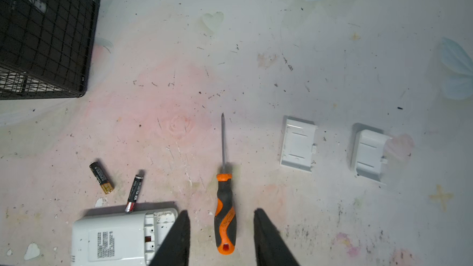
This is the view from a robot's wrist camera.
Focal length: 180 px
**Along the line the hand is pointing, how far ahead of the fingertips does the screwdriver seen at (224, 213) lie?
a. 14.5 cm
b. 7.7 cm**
b

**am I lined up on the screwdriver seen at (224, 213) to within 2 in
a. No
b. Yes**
a

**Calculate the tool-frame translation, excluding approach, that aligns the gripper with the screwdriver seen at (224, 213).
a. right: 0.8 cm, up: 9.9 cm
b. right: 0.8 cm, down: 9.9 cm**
b

